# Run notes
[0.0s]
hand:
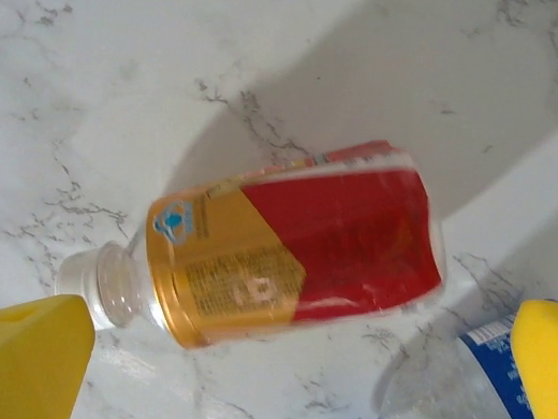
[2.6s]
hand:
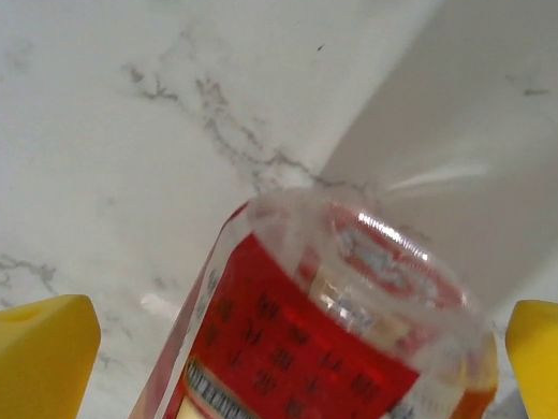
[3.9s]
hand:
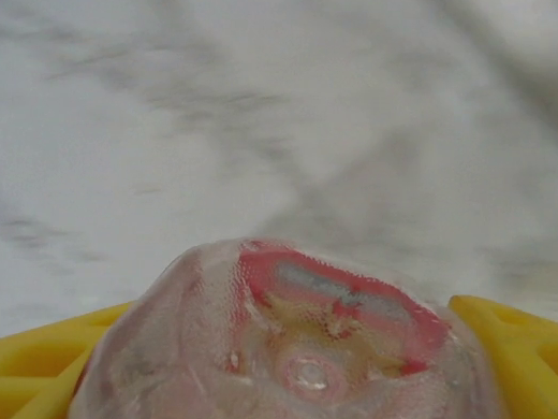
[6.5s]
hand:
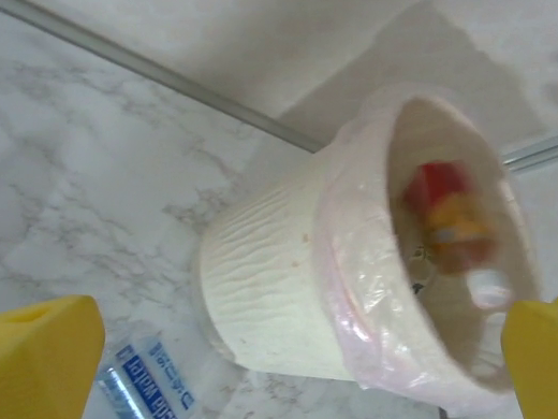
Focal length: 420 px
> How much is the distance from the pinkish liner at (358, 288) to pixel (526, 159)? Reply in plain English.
Around 65.1 centimeters.
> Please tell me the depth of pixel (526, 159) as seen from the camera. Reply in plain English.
Its depth is about 76.6 centimeters.
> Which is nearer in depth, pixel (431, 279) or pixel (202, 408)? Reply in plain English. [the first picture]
Looks like pixel (431, 279).
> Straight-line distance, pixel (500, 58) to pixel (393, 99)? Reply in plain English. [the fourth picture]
It's about 31.4 centimeters.
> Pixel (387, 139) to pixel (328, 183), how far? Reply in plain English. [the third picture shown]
Looks like 7.2 centimeters.
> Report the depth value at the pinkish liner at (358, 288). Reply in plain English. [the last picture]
The camera is 28.5 centimeters from the pinkish liner at (358, 288).
